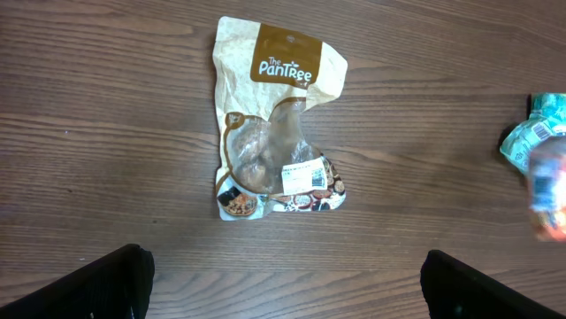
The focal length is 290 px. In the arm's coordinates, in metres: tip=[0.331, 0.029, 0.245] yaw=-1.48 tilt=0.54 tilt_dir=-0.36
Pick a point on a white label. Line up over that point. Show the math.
White label: pixel (303, 175)
Spot straight below the gripper: (230, 195)
Gap right in the image ≈ 0.074 m
Gap up in the image ≈ 0.023 m
Image right, in the arm's axes = (cos(yaw), sin(yaw)) = (cos(-1.48), sin(-1.48)) = (0.091, -0.996)
Image up, in the arm's axes = (-sin(yaw), cos(yaw)) = (0.996, 0.091)
Move = gap right × image right + gap up × image up = 0.074 × (0.091, -0.996) + 0.023 × (0.996, 0.091) = (0.030, -0.072) m
New position = tip + move = (0.331, 0.029) + (0.030, -0.072) = (0.361, -0.043) m
Distance to move = √(0.030² + (-0.072)²) = 0.078 m
Lined up before moving (within 0.02 m)? 0.078 ≥ 0.02, so no
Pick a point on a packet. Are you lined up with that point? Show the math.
Packet: pixel (279, 69)
Spot straight below the gripper: (230, 195)
Gap right in the image ≈ 0.044 m
Gap up in the image ≈ 0.131 m
Image right, in the arm's axes = (cos(yaw), sin(yaw)) = (cos(-1.48), sin(-1.48)) = (0.091, -0.996)
Image up, in the arm's axes = (-sin(yaw), cos(yaw)) = (0.996, 0.091)
Move = gap right × image right + gap up × image up = 0.044 × (0.091, -0.996) + 0.131 × (0.996, 0.091) = (0.134, -0.032) m
New position = tip + move = (0.331, 0.029) + (0.134, -0.032) = (0.465, -0.003) m
Distance to move = √(0.134² + (-0.032)²) = 0.138 m
Lined up (within 0.02 m)? 0.138 ≥ 0.02, so no
